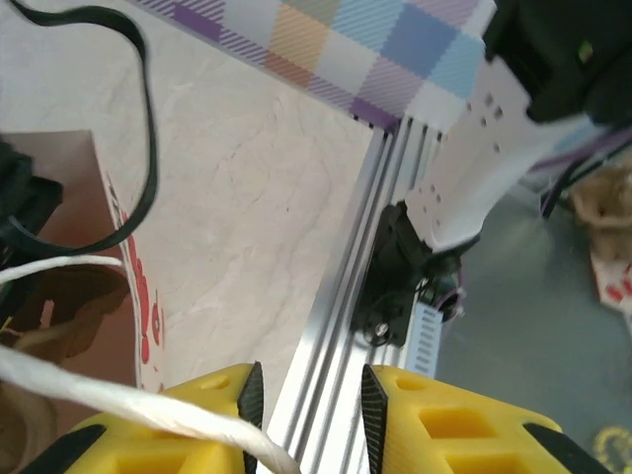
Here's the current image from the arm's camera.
- the point at (446, 167) distance to camera: 29.8 centimetres
- depth of the point at (45, 179): 15.5 centimetres
- distance from the point at (277, 177) to the point at (446, 167): 28.1 centimetres
